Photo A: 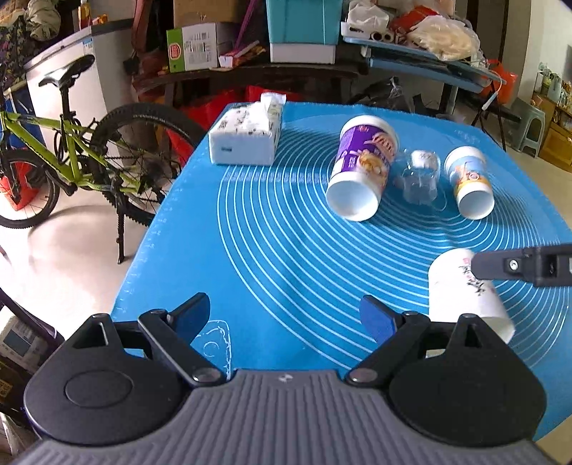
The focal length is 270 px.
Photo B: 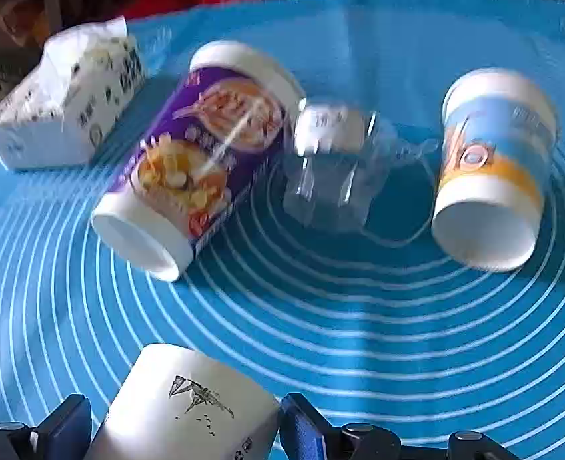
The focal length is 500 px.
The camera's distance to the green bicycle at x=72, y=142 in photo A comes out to 0.60 meters.
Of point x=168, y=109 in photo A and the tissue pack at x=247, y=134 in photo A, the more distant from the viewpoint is point x=168, y=109 in photo A.
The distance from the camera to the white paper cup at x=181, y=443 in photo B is 0.10 meters.
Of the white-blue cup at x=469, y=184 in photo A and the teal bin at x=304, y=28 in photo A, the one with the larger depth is the teal bin.
